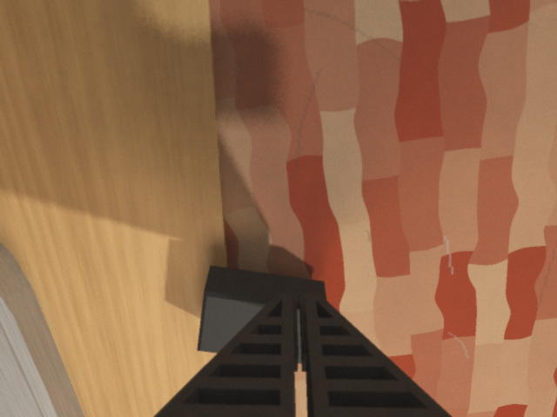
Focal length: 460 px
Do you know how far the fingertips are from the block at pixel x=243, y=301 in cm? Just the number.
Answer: 1.5
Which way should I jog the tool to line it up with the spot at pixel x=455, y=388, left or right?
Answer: right
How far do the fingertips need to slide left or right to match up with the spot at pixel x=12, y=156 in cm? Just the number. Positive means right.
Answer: -7.7
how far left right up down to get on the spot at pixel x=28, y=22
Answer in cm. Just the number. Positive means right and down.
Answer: [-6.4, -7.1]
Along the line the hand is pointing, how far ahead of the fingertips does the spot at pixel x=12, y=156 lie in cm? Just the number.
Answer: 1.4
